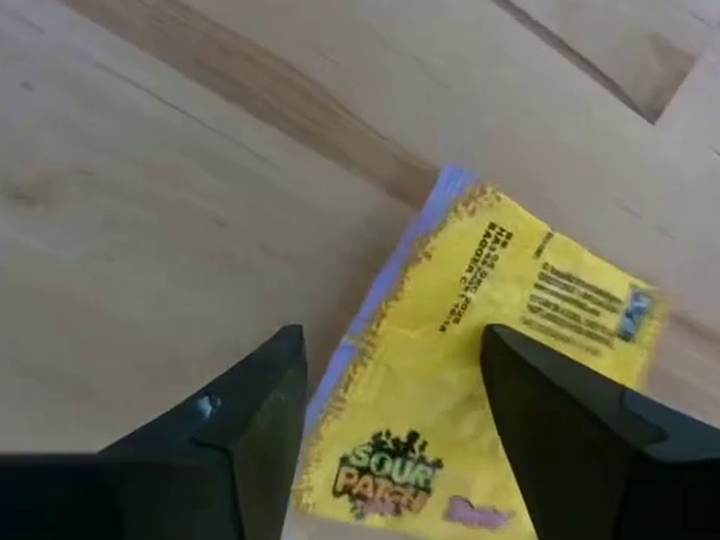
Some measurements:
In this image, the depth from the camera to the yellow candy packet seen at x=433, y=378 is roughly 11.0 centimeters.
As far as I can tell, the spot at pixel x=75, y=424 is 11.4 centimeters from the camera.
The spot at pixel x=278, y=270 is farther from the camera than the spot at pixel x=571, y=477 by 3.8 centimeters.
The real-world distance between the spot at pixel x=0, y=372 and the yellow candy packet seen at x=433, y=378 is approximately 9.4 centimeters.
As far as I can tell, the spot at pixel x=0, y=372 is 10.8 centimeters from the camera.
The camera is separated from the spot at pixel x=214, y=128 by 10.2 centimeters.
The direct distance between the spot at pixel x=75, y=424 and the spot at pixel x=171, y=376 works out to 2.4 centimeters.
